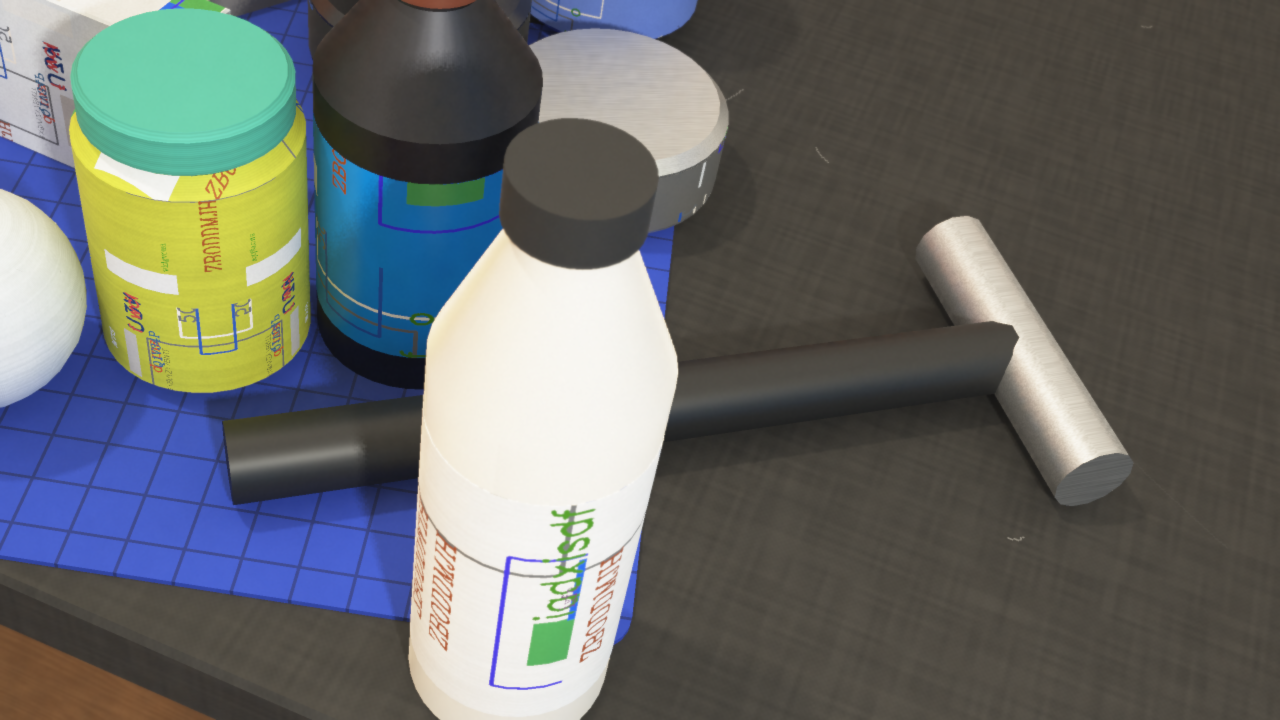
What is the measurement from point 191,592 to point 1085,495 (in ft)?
0.91

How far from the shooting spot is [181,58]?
0.41 m

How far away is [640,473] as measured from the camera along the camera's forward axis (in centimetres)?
33.1

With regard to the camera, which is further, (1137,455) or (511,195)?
(1137,455)

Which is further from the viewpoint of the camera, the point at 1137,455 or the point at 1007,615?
the point at 1137,455

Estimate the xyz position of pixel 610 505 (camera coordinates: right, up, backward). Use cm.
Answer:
(-0.7, -3.2, -33.0)

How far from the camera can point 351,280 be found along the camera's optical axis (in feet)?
1.48

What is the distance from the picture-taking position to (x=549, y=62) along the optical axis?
546 millimetres

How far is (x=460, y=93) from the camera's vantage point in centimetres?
40.3

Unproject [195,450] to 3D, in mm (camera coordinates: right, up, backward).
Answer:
(-133, -27, -449)

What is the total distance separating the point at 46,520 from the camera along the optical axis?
425 mm

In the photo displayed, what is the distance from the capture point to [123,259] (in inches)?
16.52

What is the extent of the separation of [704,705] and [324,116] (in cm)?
19.5

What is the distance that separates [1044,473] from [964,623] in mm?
61

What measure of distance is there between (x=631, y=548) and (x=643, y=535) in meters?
0.10

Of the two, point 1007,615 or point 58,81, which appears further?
point 58,81

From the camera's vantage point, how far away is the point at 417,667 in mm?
398
